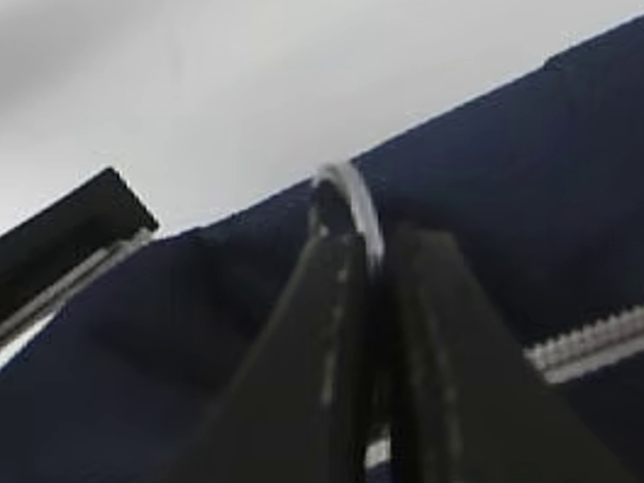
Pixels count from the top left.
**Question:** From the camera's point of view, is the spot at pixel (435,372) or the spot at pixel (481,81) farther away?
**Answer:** The farther one is the spot at pixel (481,81).

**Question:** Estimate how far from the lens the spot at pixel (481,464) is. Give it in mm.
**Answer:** Close to 80mm.

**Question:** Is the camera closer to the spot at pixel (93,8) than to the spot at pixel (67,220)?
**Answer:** no

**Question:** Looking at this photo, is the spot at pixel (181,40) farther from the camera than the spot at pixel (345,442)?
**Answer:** yes

